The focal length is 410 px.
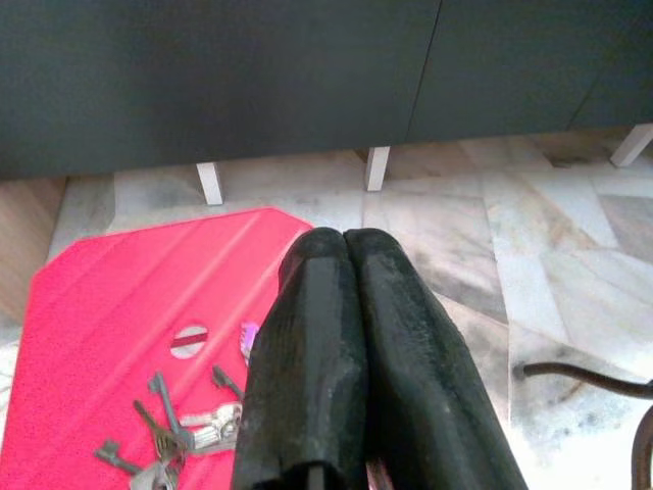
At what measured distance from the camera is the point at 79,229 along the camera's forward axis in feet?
3.11

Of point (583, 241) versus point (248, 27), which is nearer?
point (248, 27)

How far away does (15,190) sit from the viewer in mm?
816

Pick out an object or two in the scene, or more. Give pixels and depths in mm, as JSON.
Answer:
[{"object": "keys", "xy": [168, 434], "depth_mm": 291}]

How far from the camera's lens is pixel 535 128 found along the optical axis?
0.88 meters

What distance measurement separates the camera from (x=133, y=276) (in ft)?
1.23

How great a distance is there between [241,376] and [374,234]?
0.27 meters

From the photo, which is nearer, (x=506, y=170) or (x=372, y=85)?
(x=372, y=85)

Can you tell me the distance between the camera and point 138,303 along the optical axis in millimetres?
359

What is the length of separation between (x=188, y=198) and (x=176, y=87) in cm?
40.1

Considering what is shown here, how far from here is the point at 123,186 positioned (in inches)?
40.61

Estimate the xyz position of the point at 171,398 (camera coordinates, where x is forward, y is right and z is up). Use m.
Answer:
(0.311, -0.116, -0.119)

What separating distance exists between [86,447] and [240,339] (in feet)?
0.42

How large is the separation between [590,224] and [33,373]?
114.9 cm

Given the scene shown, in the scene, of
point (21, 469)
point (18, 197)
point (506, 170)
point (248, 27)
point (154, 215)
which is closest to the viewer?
point (21, 469)

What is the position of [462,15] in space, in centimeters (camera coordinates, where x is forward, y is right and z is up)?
(65.0, 21.6, 35.6)

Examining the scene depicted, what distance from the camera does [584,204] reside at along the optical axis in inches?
42.20

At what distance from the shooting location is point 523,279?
92.3cm
